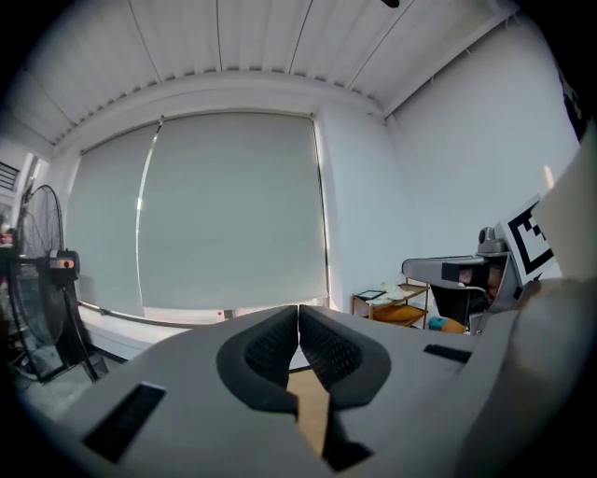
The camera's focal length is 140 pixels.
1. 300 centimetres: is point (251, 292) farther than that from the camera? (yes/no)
No.
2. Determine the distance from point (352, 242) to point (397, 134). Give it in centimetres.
175.1 centimetres.
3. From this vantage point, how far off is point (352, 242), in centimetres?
120.1 centimetres.
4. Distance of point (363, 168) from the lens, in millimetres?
1322 millimetres.
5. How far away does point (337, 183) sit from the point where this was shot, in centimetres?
121.5 centimetres.
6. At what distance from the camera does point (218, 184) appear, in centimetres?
116.2 centimetres.
